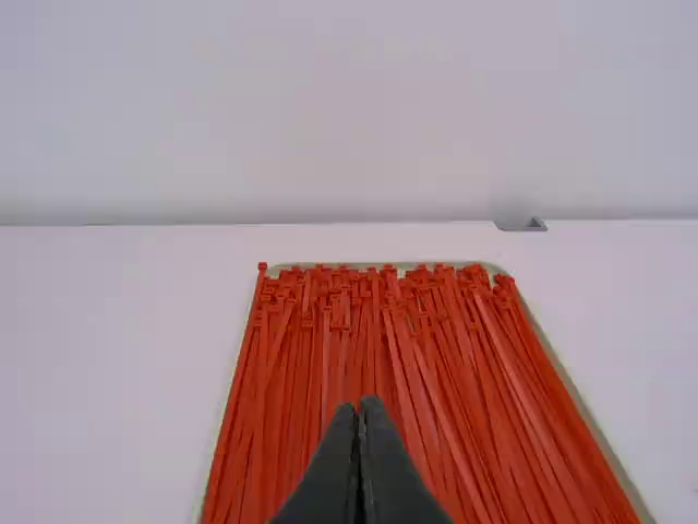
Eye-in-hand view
* **the point at (502, 384) z distance from camera:** 32.5 cm.
* **closer: the point at (514, 55) or the point at (43, 485):** The point at (43, 485).
* **point-to-point distance the point at (514, 55)–the point at (43, 485):** 58.5 cm.
* **real distance the point at (254, 485) to the point at (502, 384):** 19.1 cm.
* **extra depth of the point at (470, 104) over the point at (254, 485):** 26.3 cm.
* **the point at (416, 215) depth estimate:** 59.5 cm.
